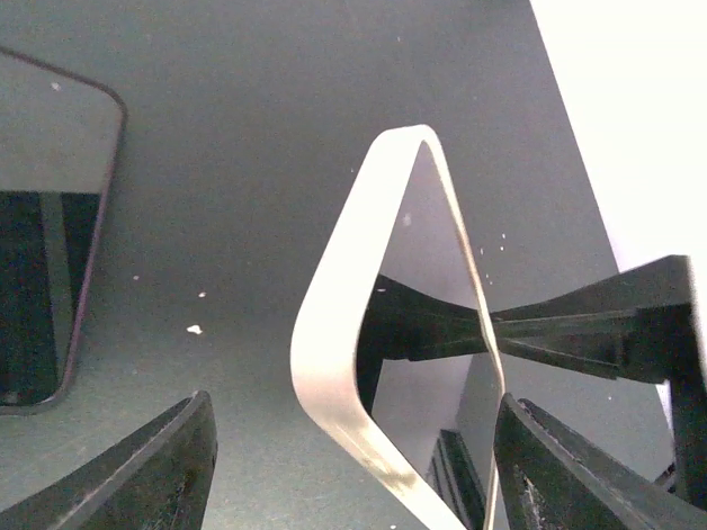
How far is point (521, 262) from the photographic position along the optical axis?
1.322ft

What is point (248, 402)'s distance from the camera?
0.221 m

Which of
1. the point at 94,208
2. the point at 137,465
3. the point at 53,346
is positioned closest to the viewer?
the point at 137,465

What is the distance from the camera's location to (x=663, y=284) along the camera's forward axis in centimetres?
13.7

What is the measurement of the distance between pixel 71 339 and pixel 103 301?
0.078 feet

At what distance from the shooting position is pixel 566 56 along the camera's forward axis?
625mm

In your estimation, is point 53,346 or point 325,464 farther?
point 325,464

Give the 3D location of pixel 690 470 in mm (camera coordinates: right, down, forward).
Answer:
(111, 68, 143)

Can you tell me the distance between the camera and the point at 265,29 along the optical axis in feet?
0.964

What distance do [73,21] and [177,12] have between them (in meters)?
0.058

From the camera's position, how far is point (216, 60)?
0.264m

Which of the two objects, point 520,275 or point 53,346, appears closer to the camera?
point 53,346

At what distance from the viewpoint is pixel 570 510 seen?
0.205ft

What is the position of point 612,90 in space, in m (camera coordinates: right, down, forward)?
(0.342, -0.230, 0.580)

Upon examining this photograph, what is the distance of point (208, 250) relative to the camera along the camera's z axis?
0.230m

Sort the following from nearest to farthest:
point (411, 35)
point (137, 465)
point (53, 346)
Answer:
point (137, 465) < point (53, 346) < point (411, 35)

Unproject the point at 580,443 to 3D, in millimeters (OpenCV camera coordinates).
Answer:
(37, 29, 72)

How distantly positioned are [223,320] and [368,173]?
6.01 inches

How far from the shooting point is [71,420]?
0.176 m

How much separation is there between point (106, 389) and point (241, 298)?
7.5cm

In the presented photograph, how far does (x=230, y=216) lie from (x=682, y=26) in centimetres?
58.8

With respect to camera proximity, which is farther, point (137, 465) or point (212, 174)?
point (212, 174)

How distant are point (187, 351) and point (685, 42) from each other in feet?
2.085
